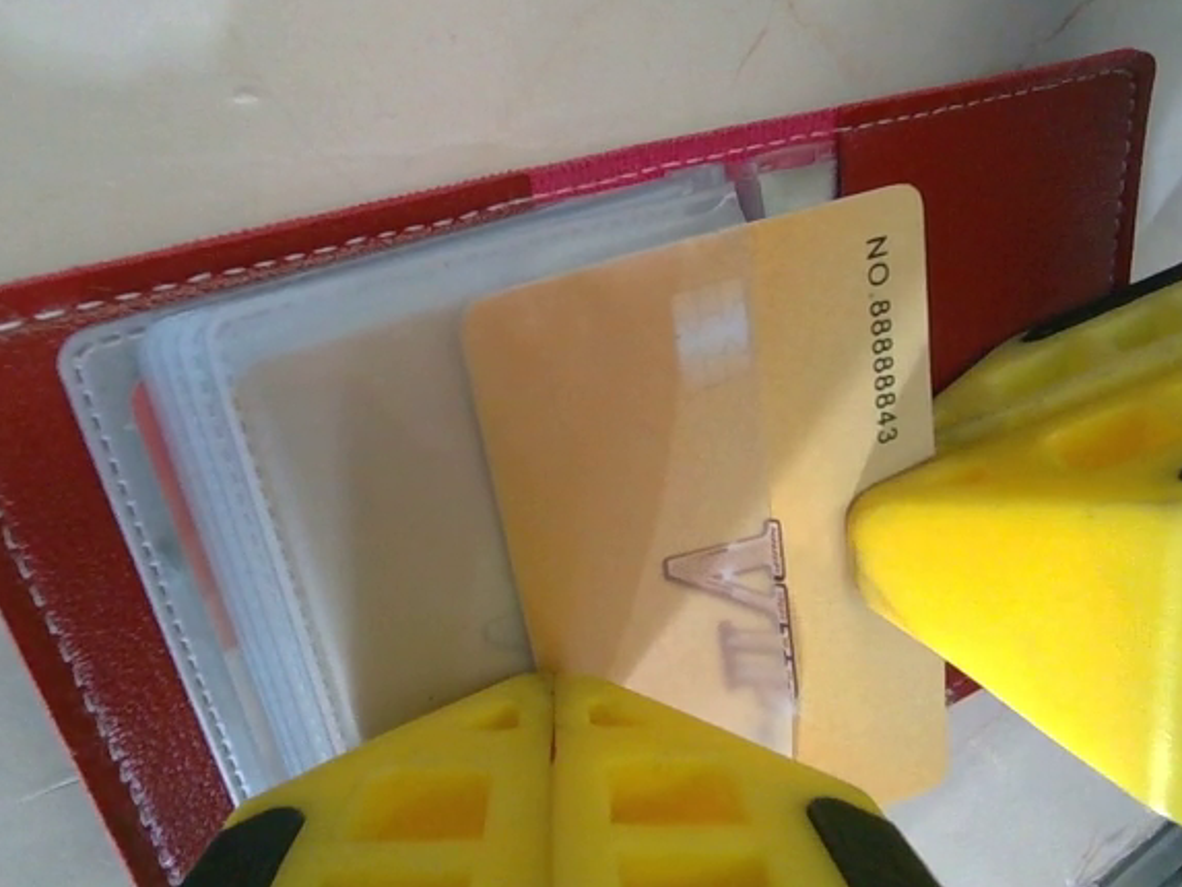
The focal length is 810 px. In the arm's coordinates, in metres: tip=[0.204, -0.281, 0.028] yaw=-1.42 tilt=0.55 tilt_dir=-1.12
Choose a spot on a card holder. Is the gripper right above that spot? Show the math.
Card holder: pixel (1024, 159)
Spot straight below the gripper: (503, 661)
Offset right in the image ≈ 0.081 m
Offset up in the image ≈ 0.062 m
Image right, in the arm's axes = (cos(yaw), sin(yaw)) = (cos(-1.42), sin(-1.42)) = (0.150, -0.989)
Image up, in the arm's axes = (-sin(yaw), cos(yaw)) = (0.989, 0.150)
Move = offset right * image right + offset up * image up = 0.081 * (0.150, -0.989) + 0.062 * (0.989, 0.150) = (0.073, -0.071) m
Target = tip + move = (0.204, -0.281) + (0.073, -0.071) = (0.277, -0.352) m
Distance to move = sqrt(0.073^2 + (-0.071)^2) = 0.102 m
Lined up (within 0.02 m)? 0.102 >= 0.02, so no
